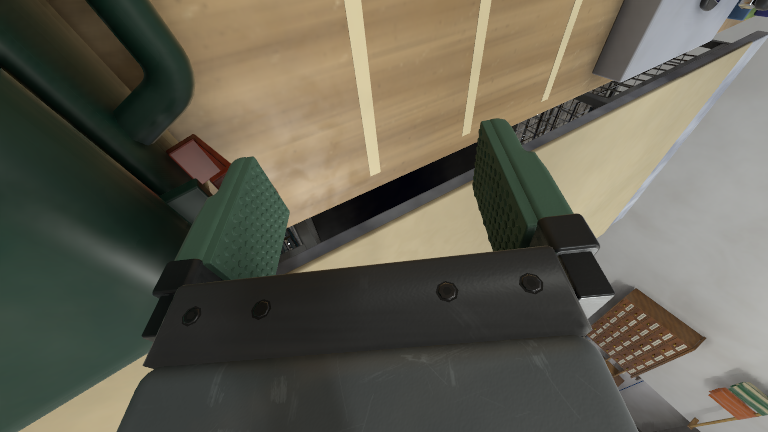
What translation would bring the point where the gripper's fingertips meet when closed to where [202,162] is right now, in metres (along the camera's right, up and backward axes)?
(-0.096, 0.010, -0.029)

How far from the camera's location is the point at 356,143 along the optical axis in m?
0.256

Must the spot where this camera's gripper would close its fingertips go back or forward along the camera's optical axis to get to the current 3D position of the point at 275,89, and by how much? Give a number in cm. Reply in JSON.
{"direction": "forward", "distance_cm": 6.4}

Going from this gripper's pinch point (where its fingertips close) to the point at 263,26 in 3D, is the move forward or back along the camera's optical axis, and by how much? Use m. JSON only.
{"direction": "forward", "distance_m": 0.040}

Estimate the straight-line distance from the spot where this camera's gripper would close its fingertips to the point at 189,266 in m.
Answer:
0.077

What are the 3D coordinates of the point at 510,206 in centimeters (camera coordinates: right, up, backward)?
(3.9, 0.3, -8.8)

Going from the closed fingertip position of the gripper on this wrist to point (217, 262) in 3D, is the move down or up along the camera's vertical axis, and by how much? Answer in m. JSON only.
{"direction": "down", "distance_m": 0.035}

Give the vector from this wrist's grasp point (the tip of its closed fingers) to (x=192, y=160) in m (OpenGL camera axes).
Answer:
(-0.098, 0.010, -0.025)

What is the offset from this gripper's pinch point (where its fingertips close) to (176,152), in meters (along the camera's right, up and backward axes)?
(-0.102, 0.013, -0.018)

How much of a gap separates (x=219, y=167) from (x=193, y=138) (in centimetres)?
1.9

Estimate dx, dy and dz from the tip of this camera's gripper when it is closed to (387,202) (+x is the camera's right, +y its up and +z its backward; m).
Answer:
(0.015, 0.017, -0.641)

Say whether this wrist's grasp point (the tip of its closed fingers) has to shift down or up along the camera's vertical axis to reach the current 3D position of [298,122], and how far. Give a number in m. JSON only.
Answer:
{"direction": "up", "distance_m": 0.052}

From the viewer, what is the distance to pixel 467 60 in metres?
0.263

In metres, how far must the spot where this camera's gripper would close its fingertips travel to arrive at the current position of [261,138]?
0.123

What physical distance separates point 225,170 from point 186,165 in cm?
4.7

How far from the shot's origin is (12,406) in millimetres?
109

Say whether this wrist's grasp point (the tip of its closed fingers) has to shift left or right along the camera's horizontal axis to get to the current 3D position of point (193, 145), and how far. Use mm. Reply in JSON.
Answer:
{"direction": "left", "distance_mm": 96}

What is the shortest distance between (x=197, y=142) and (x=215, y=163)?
0.043 feet

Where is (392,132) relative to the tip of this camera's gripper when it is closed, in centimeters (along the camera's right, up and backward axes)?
(1.4, 6.0, -14.0)

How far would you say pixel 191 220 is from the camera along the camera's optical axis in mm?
133
